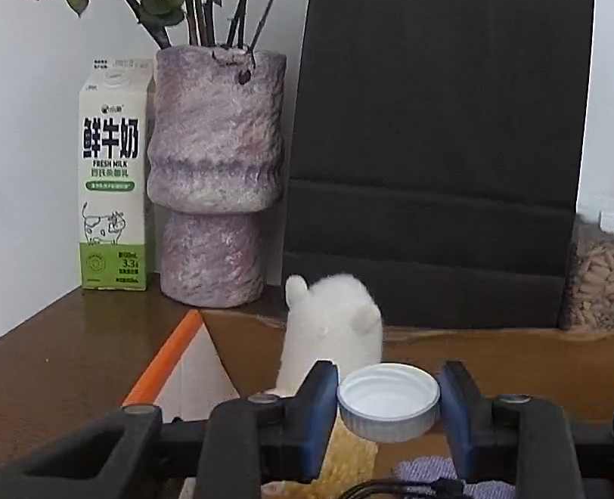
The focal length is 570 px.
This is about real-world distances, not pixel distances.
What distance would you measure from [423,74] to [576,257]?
21.4cm

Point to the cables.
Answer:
(417,494)

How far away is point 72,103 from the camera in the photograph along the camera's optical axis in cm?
62.2

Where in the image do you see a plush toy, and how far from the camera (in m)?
(330,326), 0.269 m

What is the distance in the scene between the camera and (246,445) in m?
0.086

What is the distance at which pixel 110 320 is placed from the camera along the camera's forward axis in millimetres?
488

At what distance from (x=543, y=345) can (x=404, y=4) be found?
1.003 feet

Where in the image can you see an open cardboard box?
(184,354)

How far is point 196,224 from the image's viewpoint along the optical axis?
51.6 centimetres

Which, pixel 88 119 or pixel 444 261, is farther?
pixel 88 119

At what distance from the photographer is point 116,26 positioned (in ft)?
1.946

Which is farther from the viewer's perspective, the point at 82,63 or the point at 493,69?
the point at 82,63

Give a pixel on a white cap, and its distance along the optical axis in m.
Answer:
(389, 400), 0.131 m

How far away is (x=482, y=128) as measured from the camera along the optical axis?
17.74 inches

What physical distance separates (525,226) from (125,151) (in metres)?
0.379

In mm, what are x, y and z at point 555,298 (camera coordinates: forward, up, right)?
(468, -45, 220)

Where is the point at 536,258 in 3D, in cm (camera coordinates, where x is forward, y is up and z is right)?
(46.3, -0.8, 19.8)

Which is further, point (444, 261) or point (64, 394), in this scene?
point (444, 261)

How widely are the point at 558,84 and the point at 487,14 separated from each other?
8.5 cm

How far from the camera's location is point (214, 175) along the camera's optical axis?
0.490 m

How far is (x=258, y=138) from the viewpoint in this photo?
1.630ft
